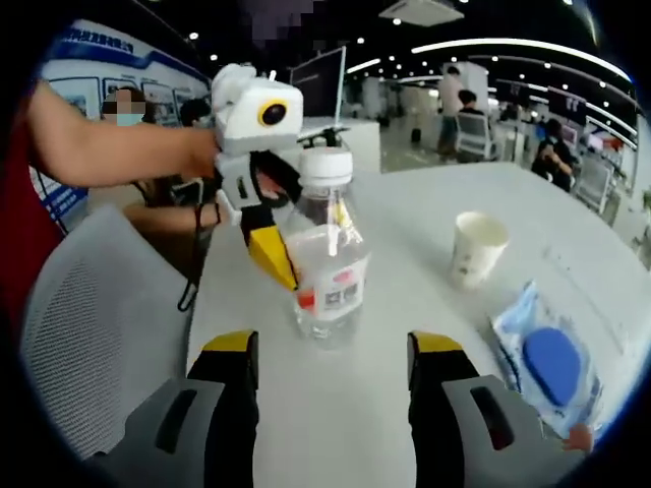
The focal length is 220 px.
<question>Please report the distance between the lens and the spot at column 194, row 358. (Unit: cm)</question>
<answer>18.4 cm</answer>
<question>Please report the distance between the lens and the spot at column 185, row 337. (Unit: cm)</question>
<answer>21.8 cm</answer>
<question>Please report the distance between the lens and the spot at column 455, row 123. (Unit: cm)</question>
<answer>223.1 cm</answer>
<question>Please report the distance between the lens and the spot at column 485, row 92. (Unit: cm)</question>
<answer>203.8 cm</answer>
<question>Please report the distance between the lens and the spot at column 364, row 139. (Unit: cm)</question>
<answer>178.6 cm</answer>
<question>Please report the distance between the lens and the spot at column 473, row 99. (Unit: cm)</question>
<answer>167.5 cm</answer>
